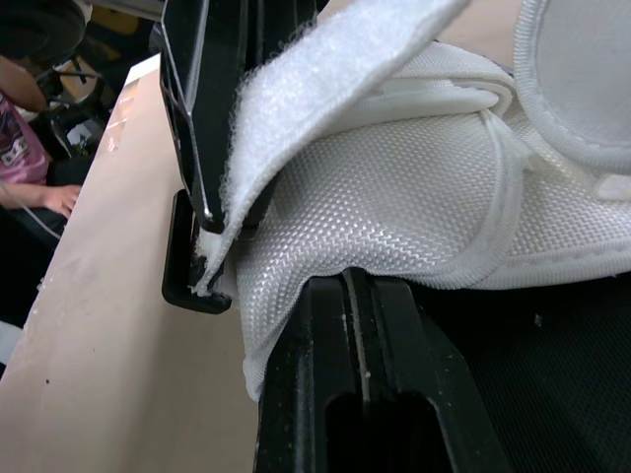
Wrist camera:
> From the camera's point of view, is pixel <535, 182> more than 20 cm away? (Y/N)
N.
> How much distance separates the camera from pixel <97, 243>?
24.0 cm.
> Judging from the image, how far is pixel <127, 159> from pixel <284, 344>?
32.1 cm.
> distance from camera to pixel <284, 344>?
6.7 cm.
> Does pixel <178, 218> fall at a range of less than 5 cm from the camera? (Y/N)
N.
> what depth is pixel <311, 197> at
8.2 cm.
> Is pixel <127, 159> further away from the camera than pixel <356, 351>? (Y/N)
Y.
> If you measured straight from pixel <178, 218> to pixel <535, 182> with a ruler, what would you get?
8.3 cm.
